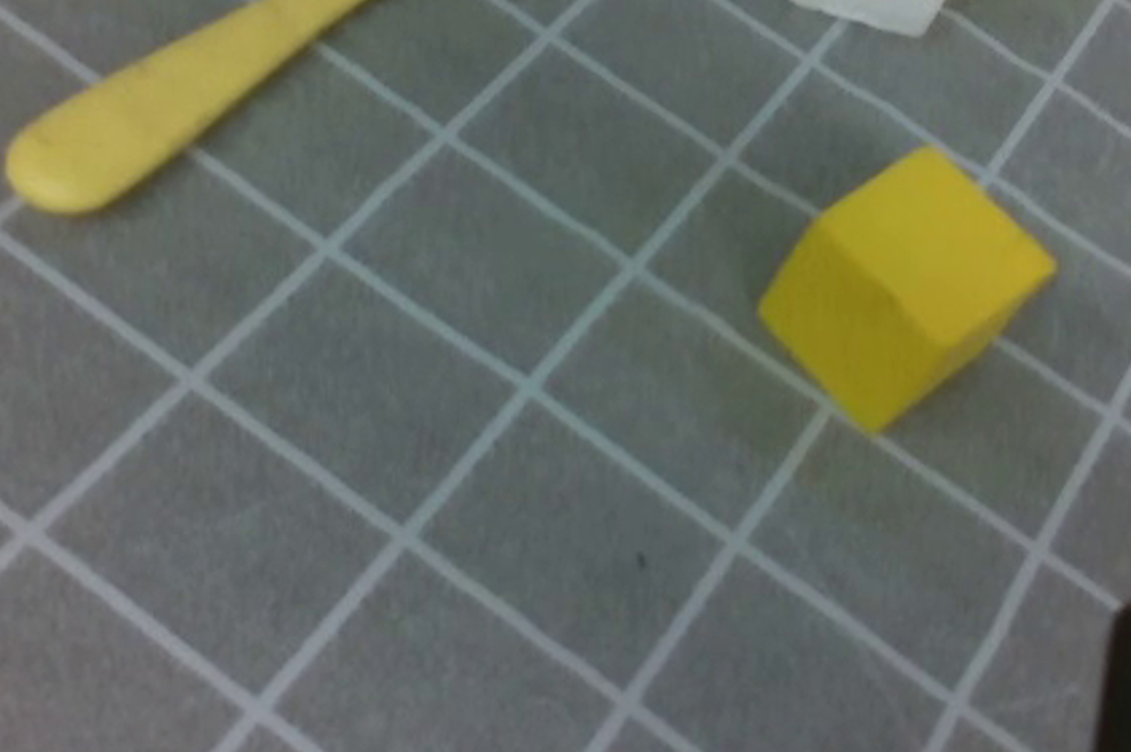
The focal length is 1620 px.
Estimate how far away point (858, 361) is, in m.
0.317
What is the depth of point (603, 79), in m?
0.360
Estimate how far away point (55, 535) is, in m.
0.275
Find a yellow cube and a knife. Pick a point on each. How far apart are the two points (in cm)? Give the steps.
Yellow cube: at (906, 277), depth: about 30.4 cm
Knife: at (111, 135), depth: about 30.9 cm
Difference in the image plane: about 15.2 cm
Depth difference = 30.9 - 30.4 = 0.5 cm
Straight-line distance = sqrt(difference in the image plane^2 + depth difference^2) = sqrt(15.2^2 + 0.5^2) = 15.2 cm
